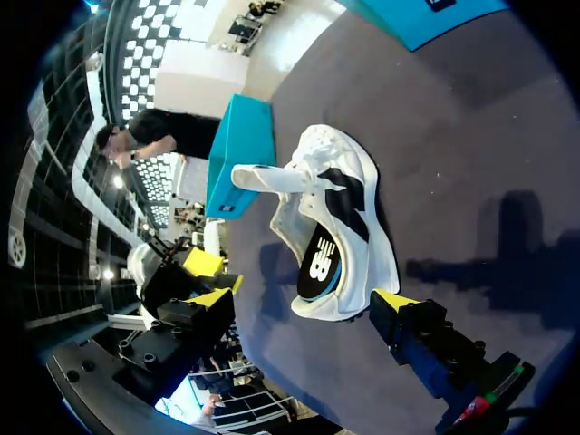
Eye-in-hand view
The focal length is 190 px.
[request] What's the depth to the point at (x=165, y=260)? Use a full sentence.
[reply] The point at (x=165, y=260) appears at a camera distance of 19.7 cm.
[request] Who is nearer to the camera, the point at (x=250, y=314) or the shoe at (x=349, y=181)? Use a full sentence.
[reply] Comparing the point at (x=250, y=314) with the shoe at (x=349, y=181), the nearer to the camera is the shoe at (x=349, y=181).
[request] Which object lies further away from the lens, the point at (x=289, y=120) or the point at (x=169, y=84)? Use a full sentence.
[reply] As for the point at (x=289, y=120) and the point at (x=169, y=84), the farther away is the point at (x=169, y=84).
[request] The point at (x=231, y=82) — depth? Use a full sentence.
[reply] Looking through the camera, the point at (x=231, y=82) is about 405.5 cm away.
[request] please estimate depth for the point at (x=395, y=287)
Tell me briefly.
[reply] The point at (x=395, y=287) is at a depth of 20.1 cm.
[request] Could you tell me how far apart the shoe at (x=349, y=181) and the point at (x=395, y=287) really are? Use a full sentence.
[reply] Going straight from the shoe at (x=349, y=181) to the point at (x=395, y=287) covers 14.1 cm.
